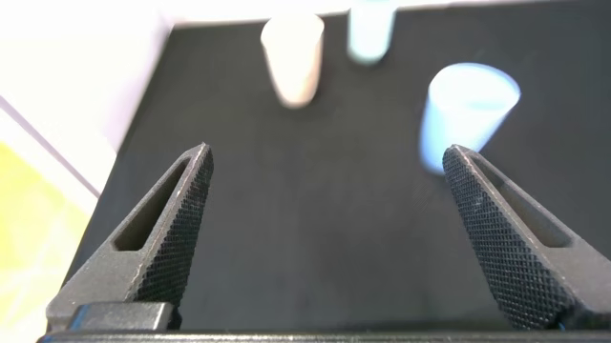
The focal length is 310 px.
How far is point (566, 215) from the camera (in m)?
0.32
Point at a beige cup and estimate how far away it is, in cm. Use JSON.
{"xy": [291, 34], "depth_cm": 41.4}
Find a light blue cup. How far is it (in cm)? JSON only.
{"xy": [474, 91], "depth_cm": 32.7}
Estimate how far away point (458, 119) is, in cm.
29.6
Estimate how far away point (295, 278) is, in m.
0.30
